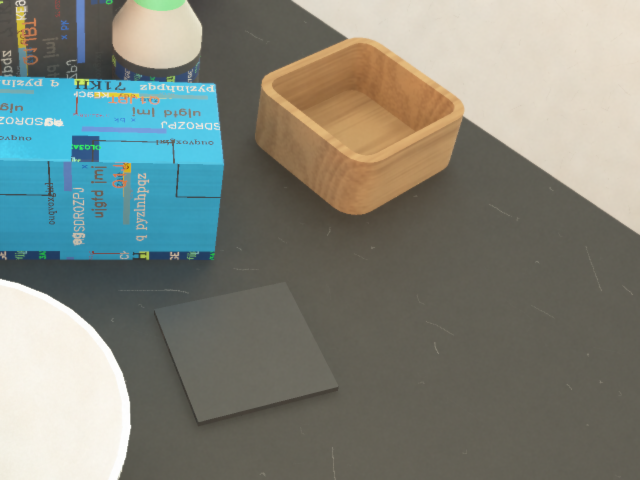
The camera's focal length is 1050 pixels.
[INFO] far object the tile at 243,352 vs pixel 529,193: Pixel 529,193
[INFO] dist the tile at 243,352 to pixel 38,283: 4.5 in
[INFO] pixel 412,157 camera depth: 24.6 in
